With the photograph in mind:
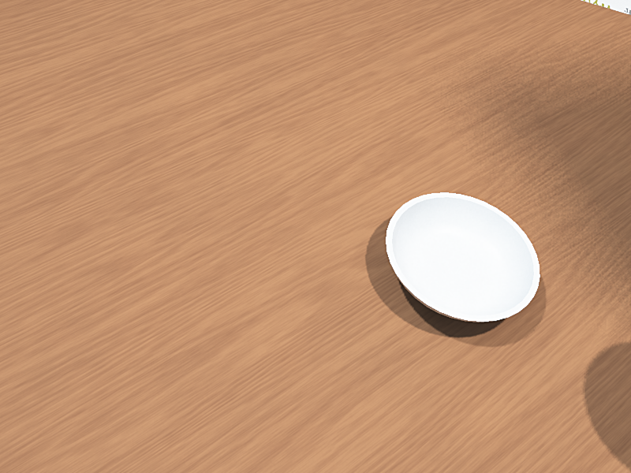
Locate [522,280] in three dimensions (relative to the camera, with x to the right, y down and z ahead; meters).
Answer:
(0.102, 0.022, 0.388)

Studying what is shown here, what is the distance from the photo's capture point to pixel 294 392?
1.121ft

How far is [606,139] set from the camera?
0.488 metres

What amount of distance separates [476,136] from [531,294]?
0.413ft

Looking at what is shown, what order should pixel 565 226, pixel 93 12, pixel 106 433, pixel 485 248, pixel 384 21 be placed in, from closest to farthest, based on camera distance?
pixel 106 433
pixel 485 248
pixel 565 226
pixel 93 12
pixel 384 21

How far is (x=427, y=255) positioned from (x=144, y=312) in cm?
14.3

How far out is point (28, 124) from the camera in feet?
1.338

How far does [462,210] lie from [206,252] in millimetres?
134

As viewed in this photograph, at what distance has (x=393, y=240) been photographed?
38.4 cm

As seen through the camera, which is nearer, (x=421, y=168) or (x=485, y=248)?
(x=485, y=248)

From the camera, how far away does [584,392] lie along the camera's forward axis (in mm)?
370

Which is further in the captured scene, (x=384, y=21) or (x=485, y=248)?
(x=384, y=21)

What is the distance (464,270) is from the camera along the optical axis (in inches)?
15.62

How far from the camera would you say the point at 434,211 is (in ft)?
1.335

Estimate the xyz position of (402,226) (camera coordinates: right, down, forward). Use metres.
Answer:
(0.044, -0.005, 0.395)

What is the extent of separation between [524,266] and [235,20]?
0.237m

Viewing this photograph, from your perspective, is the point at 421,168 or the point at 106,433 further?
the point at 421,168

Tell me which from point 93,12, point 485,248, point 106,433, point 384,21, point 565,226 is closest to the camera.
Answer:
point 106,433

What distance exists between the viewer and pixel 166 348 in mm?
344

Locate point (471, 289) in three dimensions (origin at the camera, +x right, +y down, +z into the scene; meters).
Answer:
(0.077, 0.026, 0.390)

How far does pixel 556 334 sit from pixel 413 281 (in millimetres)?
75

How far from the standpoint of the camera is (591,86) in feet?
1.703
